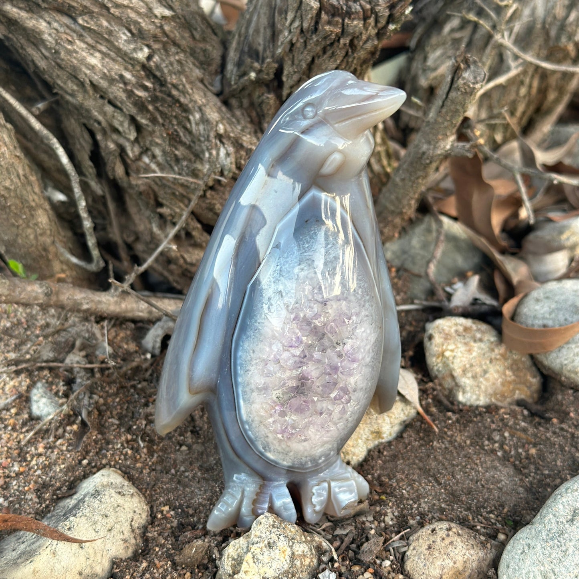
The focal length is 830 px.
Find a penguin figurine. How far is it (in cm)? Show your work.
Position in the image: (291, 310)
Endpoints: (249, 525), (329, 74)
Size in pixels = √((329 − 249)² + (525 − 74)²) = 458 px
Real size ≈ 15.4 cm
Depth = focal length × real size ÷ size in pixels = 830 × 15.4 ÷ 458 = 27.9 cm
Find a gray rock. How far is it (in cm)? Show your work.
Position in the image: (477, 364)
Endpoints: (424, 334), (538, 396)
Size in pixels = √((538 − 424)² + (396 − 334)²) = 130 px
Real size ≈ 5.5 cm
Depth = focal length × real size ÷ size in pixels = 830 × 5.5 ÷ 130 = 35.1 cm
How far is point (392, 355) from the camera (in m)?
0.302
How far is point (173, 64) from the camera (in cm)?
32.9
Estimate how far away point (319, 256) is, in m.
0.277
